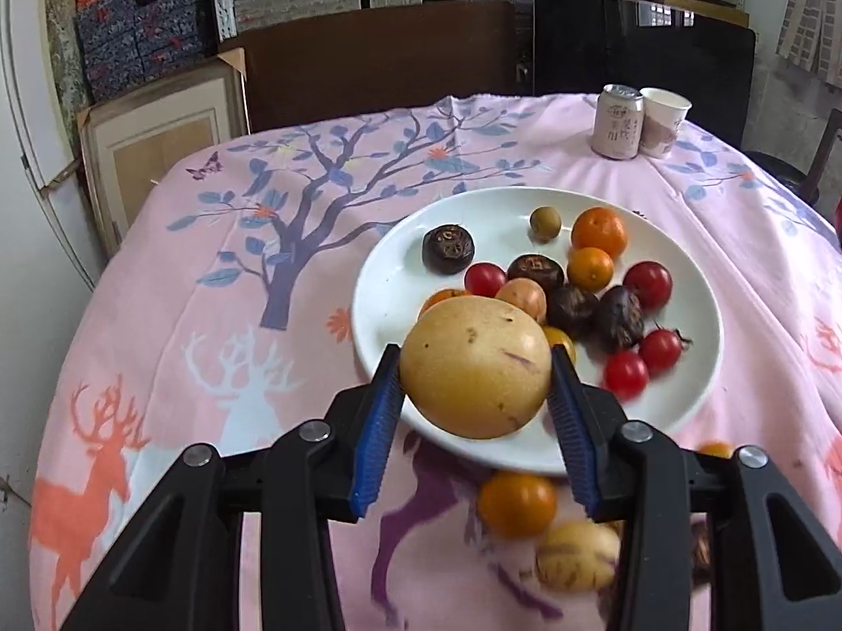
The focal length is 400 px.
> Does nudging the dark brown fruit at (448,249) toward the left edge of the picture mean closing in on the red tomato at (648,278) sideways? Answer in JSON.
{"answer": "no"}
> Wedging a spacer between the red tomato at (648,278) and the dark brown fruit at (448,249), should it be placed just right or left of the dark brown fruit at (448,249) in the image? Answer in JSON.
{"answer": "right"}
